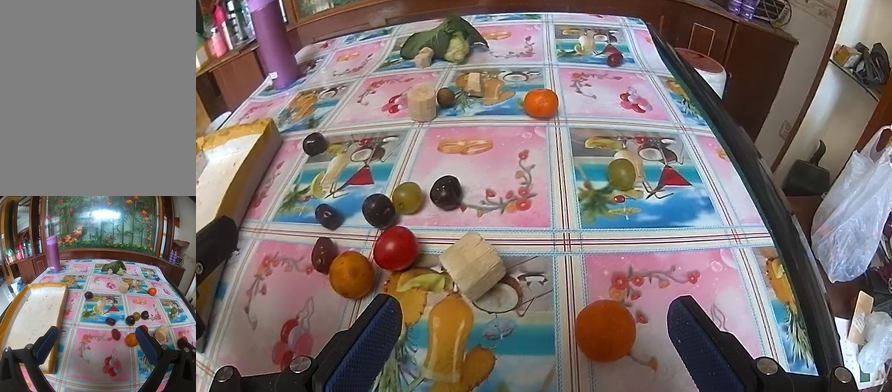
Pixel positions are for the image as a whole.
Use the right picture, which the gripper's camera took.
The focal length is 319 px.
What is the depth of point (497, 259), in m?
0.180
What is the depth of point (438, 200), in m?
0.232
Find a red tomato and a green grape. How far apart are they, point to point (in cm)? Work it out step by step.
Red tomato: at (395, 247), depth ≈ 18.9 cm
Green grape: at (407, 197), depth ≈ 22.9 cm
Difference in the image plane ≈ 3.4 cm
Depth difference = 22.9 − 18.9 = 4.0 cm
Total distance = √(difference in the image plane² + depth difference²) = √(3.4² + 4.0²) = 5.2 cm
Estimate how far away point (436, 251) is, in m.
0.217
